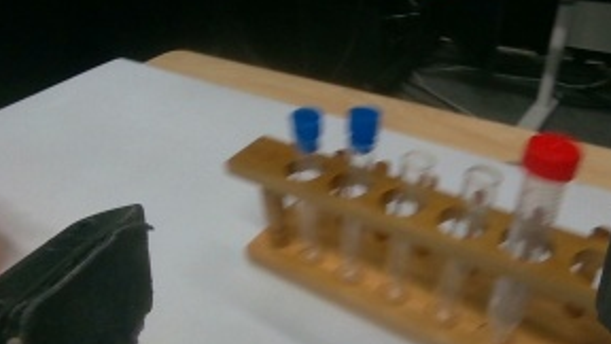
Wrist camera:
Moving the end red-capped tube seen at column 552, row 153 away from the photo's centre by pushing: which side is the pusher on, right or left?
left
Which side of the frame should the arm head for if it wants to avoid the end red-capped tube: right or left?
left
